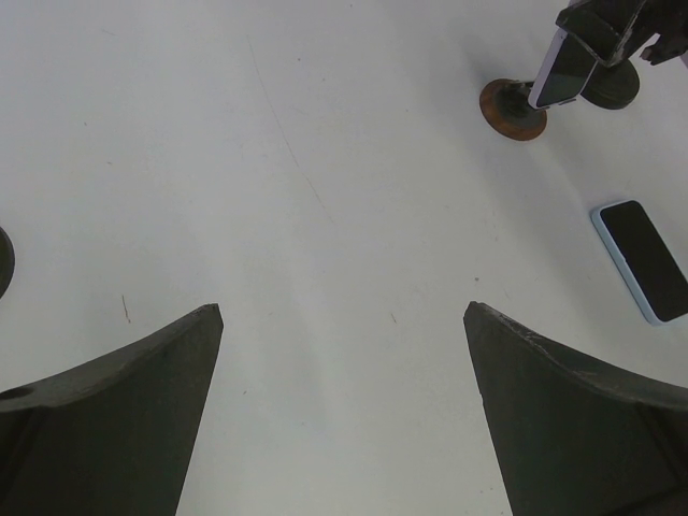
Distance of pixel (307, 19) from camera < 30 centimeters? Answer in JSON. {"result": false}
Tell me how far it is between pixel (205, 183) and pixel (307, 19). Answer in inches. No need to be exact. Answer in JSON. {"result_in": 10}
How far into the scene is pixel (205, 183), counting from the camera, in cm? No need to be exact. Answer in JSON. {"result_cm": 41}
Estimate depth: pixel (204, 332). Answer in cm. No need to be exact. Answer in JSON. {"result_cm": 13}
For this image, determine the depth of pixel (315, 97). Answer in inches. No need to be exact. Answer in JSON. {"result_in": 19}
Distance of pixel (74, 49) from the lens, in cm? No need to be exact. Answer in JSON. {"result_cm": 43}
